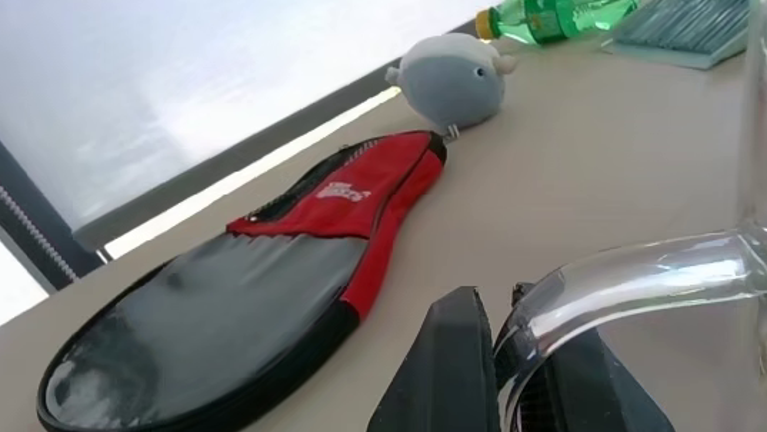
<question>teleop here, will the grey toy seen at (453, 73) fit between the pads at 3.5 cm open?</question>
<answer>No</answer>
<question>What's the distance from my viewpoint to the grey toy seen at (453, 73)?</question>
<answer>Around 41.4 cm</answer>
